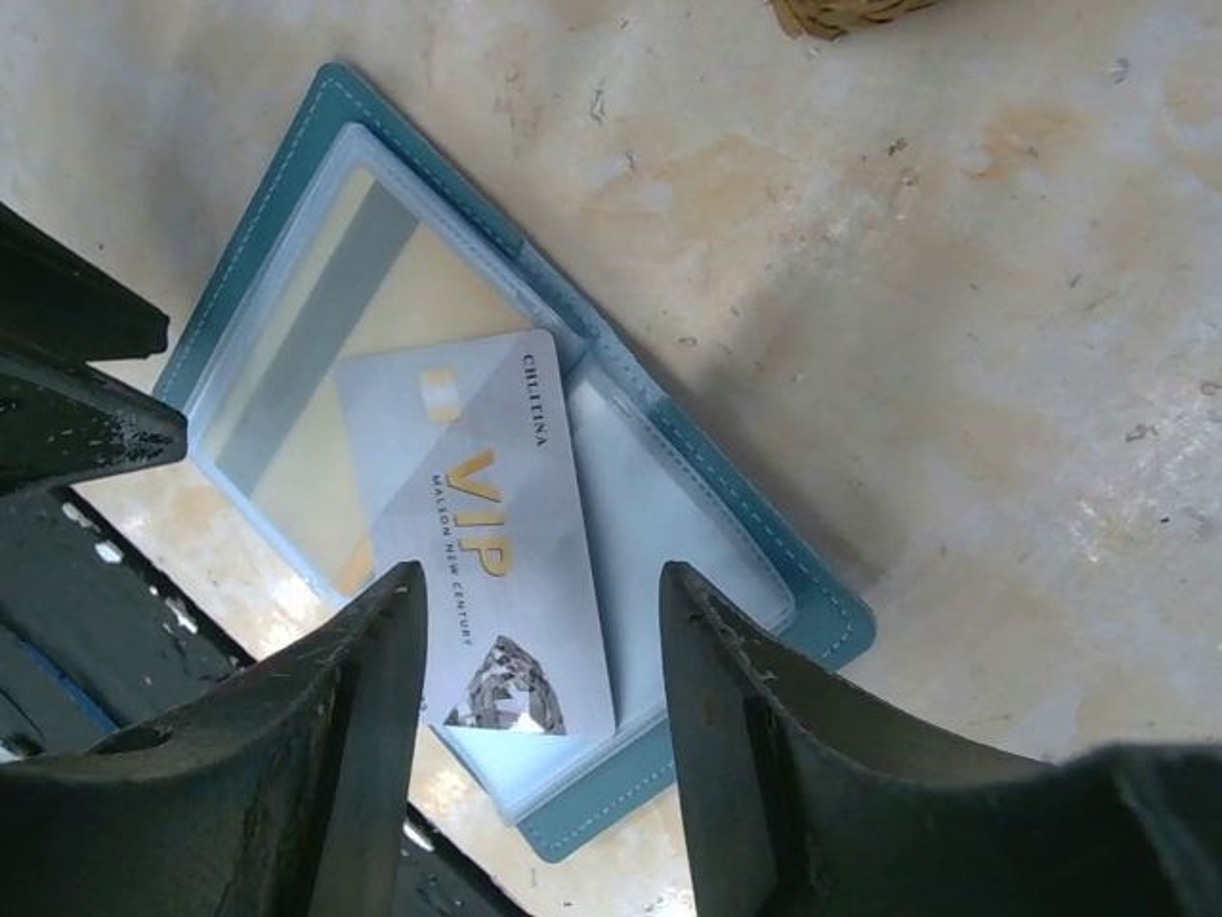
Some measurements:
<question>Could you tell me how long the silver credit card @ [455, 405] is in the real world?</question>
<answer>Approximately 8.6 centimetres.</answer>
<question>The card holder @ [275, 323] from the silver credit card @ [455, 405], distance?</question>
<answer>Looks like 5.0 centimetres.</answer>
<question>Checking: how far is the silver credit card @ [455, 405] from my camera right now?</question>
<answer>Roughly 17.0 centimetres from the viewpoint.</answer>
